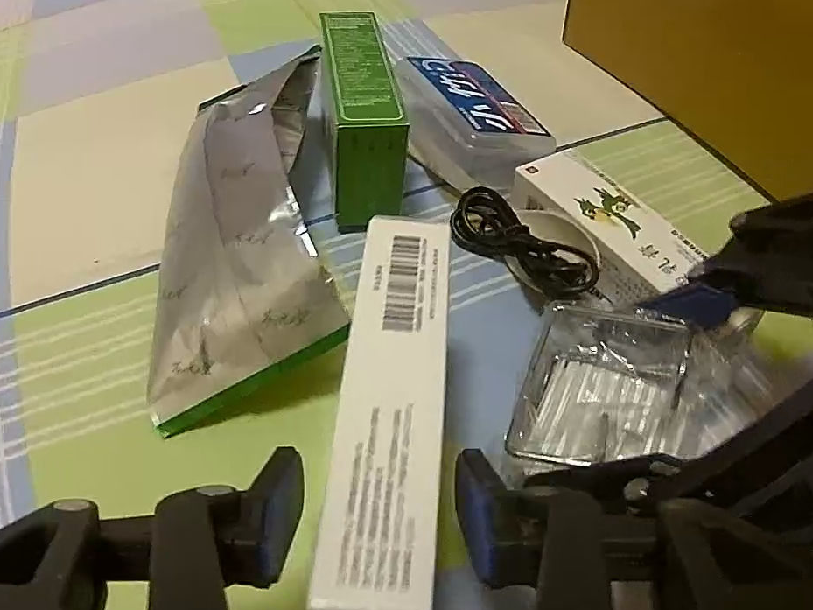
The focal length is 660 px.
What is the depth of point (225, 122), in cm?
25.6
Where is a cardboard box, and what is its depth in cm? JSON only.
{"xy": [771, 33], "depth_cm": 28.0}
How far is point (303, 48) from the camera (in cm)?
41.5
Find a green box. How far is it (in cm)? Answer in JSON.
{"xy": [367, 124], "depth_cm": 26.0}
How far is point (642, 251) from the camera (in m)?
0.259
